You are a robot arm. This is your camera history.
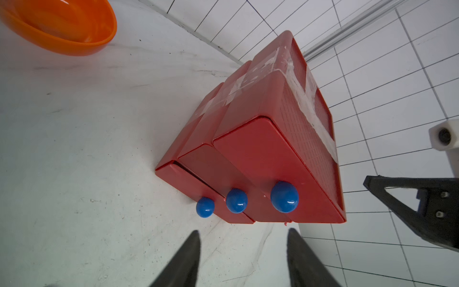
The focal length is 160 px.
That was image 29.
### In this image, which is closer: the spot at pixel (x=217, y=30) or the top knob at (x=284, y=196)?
The top knob at (x=284, y=196) is closer to the camera.

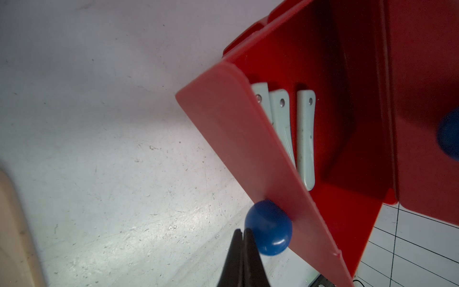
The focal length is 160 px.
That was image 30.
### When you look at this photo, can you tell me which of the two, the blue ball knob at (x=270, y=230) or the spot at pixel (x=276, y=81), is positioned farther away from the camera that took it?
The more distant is the spot at pixel (x=276, y=81).

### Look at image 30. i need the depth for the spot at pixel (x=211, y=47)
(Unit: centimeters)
Around 18.3cm.

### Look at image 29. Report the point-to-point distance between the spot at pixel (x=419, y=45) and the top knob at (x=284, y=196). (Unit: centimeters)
~59.1cm

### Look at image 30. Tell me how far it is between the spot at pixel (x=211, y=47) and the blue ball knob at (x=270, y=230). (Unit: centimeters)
The distance is about 18.1cm.

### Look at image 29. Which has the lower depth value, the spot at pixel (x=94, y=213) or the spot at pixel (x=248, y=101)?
The spot at pixel (x=248, y=101), it seems.

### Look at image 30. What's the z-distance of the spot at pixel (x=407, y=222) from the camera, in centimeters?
That's 46.4cm.

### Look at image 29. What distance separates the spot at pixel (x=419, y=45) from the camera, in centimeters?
42.9cm, roughly.

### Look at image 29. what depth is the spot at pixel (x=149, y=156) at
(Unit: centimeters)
Roughly 26.5cm from the viewpoint.

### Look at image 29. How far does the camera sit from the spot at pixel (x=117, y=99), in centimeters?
Somewhere near 25.2cm.

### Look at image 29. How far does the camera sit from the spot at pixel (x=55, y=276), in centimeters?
Roughly 16.6cm.

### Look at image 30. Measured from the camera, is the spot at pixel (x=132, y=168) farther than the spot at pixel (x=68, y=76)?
yes

